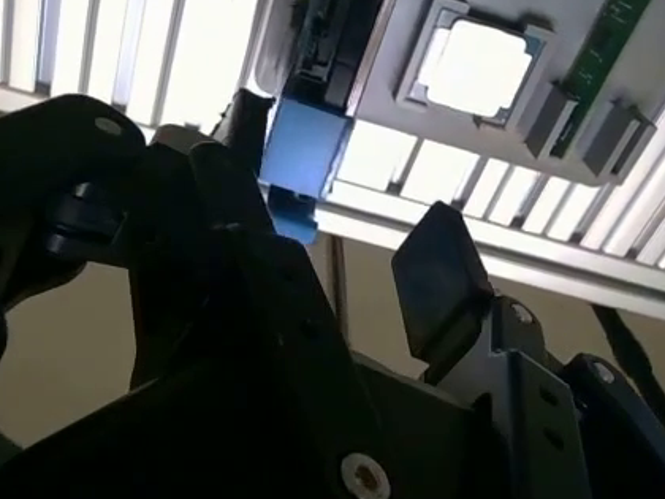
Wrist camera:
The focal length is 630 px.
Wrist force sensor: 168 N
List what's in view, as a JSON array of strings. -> ["black robot gripper", "blue connector-like part", "grey panel with a bright square", "green strip", "white slatted surface"]
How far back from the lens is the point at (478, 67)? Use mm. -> 303
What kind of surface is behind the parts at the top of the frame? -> It's a bright, white slatted or ribbed surface.
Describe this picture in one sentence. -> A dark, jointed robot gripper is seen close up near a blue connector-like part and a grey panel with a bright square on it, against a white slatted surface.
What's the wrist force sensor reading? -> The wrist force sensor reads 168 N.
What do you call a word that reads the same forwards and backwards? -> A palindrome
